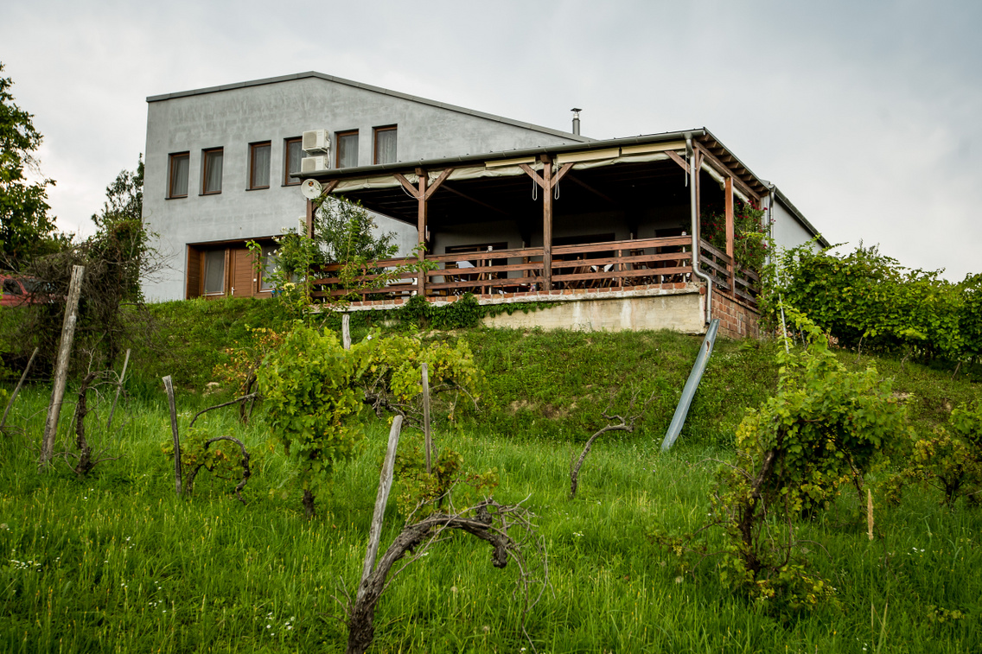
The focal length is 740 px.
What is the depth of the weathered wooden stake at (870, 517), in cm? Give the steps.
Edge pixels: (870, 489), (870, 540)
Physical size ≈ 34.4 cm
Size in the image = 540 - 489 = 51 px
Depth = focal length × physical size / size in the image = 740 × 34.4 / 51 = 499.1 cm
